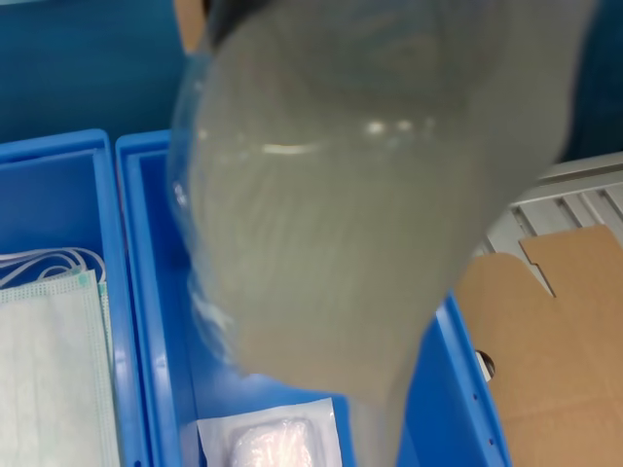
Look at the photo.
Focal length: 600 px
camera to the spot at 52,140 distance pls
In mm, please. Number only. 315
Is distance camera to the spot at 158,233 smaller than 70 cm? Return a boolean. True
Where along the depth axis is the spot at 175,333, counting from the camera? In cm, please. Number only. 34.4
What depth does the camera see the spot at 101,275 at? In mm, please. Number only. 407
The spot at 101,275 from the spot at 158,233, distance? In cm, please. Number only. 8.8
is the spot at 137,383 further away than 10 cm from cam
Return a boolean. True
